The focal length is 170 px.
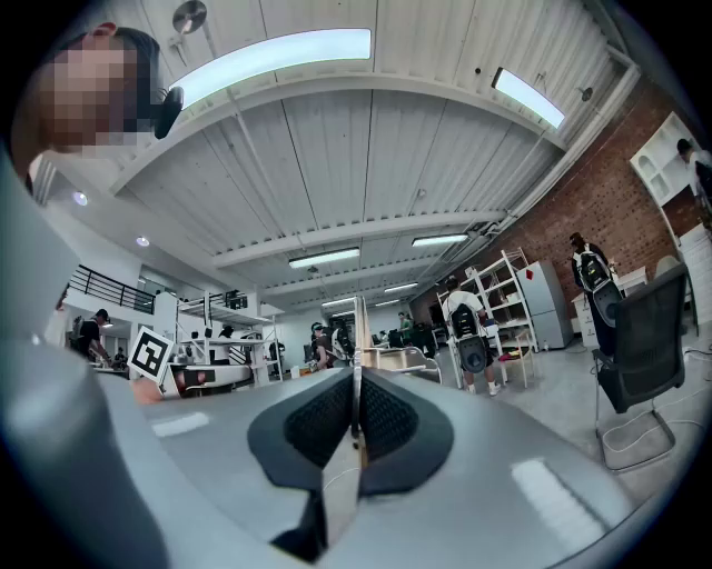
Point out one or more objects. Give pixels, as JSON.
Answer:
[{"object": "blade", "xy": [356, 389]}]

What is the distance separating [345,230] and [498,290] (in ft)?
12.14

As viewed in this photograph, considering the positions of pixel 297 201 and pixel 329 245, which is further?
pixel 329 245

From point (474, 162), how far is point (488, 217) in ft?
5.04

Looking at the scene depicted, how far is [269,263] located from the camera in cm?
307.9

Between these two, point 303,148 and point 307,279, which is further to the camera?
point 307,279

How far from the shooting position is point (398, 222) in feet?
8.41

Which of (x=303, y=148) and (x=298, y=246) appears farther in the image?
(x=298, y=246)

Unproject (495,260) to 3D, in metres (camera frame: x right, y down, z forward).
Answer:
(3.324, -0.585, 3.308)

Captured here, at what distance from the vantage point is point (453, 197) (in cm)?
231.2

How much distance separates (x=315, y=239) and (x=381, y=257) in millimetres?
1918

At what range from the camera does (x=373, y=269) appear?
14.380ft

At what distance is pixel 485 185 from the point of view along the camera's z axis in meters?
2.07

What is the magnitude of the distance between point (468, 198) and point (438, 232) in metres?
1.03

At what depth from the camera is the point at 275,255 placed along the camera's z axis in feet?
9.29

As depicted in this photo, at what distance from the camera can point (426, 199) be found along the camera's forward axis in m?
2.30

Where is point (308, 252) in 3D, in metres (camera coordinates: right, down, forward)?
(-0.889, -0.607, 3.053)

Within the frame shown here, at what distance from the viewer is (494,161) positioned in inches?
63.82
